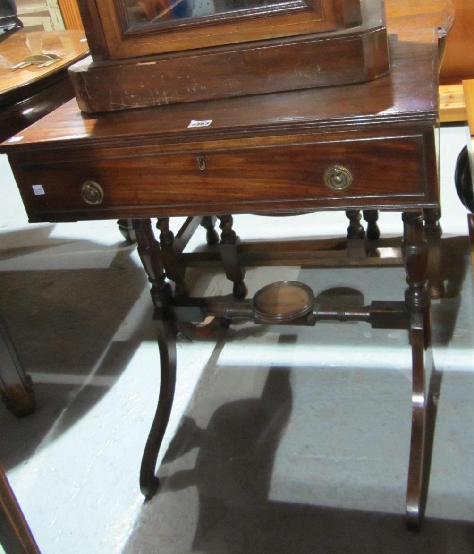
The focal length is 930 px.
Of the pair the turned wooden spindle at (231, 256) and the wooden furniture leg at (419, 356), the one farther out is the turned wooden spindle.
